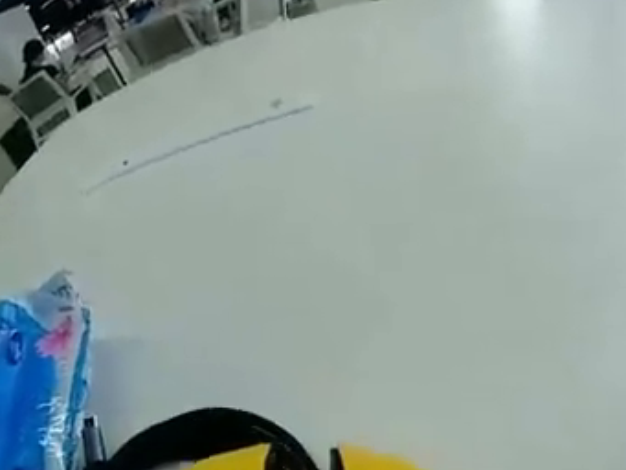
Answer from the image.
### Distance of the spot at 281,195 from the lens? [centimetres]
26.8 cm

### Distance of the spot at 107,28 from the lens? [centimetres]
278.1 cm

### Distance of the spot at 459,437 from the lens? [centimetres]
12.0 cm

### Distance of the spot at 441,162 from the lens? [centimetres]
24.4 cm

